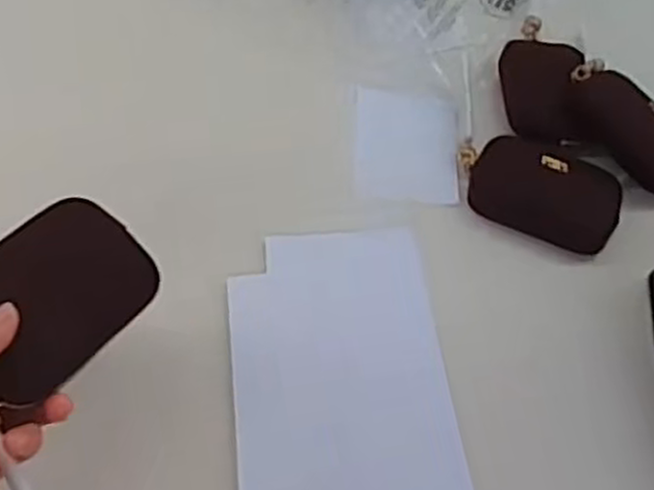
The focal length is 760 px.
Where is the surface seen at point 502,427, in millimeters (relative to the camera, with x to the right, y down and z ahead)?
(142, 144, 630)

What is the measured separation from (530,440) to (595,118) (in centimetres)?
26.7

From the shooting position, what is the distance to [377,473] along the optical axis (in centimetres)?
46.4

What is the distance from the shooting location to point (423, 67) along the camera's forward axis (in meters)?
0.647

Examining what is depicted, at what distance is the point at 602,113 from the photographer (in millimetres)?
629

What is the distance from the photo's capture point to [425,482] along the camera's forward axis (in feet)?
1.510

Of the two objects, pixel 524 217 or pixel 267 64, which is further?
pixel 267 64

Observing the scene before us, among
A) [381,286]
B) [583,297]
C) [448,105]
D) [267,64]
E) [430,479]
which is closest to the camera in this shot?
[430,479]

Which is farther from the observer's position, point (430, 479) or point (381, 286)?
point (381, 286)

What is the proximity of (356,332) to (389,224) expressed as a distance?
0.089 meters

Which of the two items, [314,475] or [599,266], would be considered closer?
[314,475]

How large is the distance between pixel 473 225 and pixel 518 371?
4.85 inches

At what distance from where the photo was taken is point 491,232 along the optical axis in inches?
23.54

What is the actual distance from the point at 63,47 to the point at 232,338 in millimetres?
364

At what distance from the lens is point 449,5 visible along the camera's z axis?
71.5 centimetres

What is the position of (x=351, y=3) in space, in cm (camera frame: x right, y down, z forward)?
(2.3, -22.3, 67.7)

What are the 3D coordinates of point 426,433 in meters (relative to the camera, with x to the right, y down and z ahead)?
(0.061, 0.113, 0.477)

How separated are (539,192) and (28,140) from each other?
46.6 centimetres

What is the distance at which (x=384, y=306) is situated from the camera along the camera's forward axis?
517mm

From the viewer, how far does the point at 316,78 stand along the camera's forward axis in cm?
70.2

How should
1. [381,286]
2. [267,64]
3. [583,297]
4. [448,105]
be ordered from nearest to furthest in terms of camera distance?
[381,286]
[583,297]
[448,105]
[267,64]

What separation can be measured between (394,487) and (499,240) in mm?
225

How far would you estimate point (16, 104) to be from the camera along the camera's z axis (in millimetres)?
704
